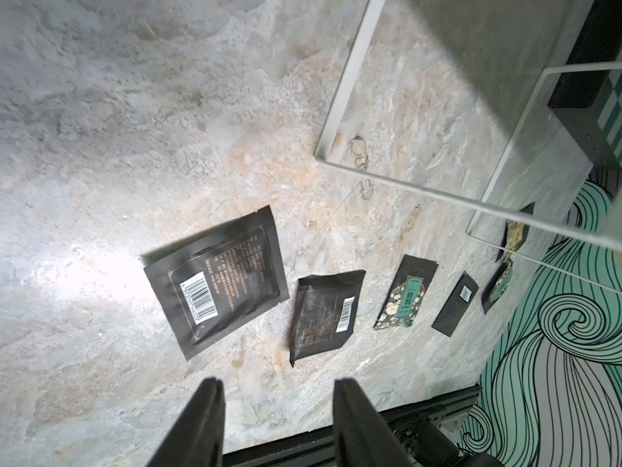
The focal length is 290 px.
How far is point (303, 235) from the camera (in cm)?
23.0
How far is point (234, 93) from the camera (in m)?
0.165
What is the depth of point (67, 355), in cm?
16.5
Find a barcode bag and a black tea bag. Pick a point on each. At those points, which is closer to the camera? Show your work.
Barcode bag: at (217, 283), depth ≈ 19.8 cm
Black tea bag: at (417, 270), depth ≈ 33.7 cm
Compare the depths: 19.8 < 33.7
Answer: barcode bag
